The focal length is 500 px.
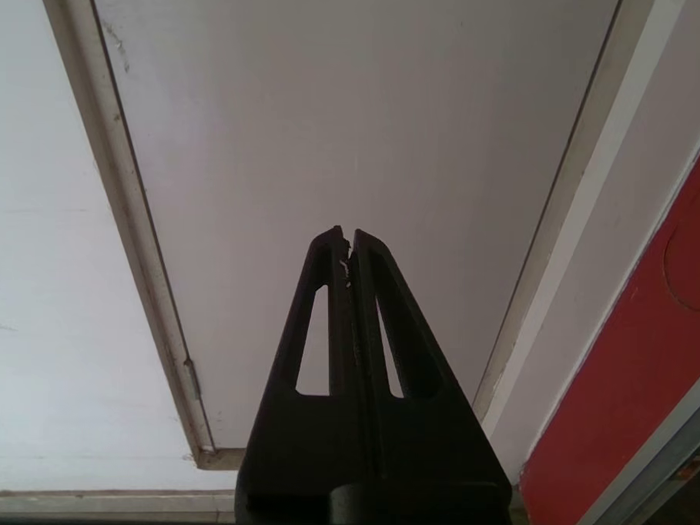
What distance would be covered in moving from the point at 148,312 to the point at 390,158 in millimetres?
403

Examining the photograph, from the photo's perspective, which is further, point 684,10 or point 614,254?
point 614,254

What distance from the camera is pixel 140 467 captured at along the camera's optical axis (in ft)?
3.186

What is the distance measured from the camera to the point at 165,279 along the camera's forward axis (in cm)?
68.9

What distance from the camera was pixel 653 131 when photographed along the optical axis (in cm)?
56.2

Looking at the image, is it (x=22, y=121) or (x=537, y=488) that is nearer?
(x=22, y=121)

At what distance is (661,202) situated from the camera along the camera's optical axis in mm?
622

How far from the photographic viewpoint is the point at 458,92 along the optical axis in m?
0.555

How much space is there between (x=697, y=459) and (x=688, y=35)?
0.494m

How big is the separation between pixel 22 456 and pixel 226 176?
0.769 meters

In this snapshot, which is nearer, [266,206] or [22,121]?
[22,121]

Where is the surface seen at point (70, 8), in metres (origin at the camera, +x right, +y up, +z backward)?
(-0.269, 0.245, -0.457)

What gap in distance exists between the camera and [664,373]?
0.631 metres

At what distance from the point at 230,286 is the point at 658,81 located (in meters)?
0.554

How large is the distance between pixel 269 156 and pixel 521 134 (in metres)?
0.290

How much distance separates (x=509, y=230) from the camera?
684 millimetres

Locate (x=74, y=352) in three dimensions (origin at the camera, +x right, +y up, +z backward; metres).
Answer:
(-0.426, -0.139, -0.732)

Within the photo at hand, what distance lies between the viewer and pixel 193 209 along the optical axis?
0.619m

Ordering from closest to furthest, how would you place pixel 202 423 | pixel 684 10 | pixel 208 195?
pixel 684 10 → pixel 208 195 → pixel 202 423

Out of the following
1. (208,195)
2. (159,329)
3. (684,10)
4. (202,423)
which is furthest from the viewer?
(202,423)

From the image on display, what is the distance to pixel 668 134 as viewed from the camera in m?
0.566

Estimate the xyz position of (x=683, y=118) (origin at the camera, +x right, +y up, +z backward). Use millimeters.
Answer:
(344, 150, -555)

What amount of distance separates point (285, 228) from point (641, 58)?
0.426 metres
